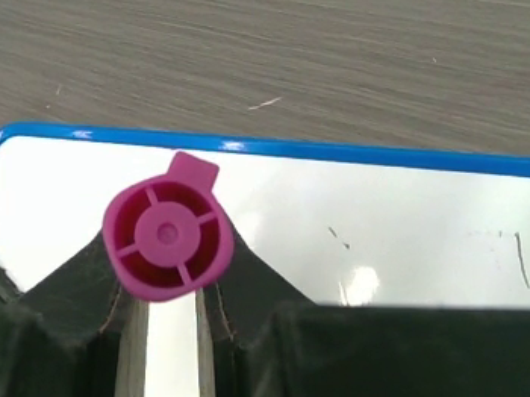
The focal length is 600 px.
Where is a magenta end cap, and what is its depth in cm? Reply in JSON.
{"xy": [167, 232], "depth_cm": 8.5}
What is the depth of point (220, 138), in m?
0.219
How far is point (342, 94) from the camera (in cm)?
38.2
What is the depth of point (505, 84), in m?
0.343
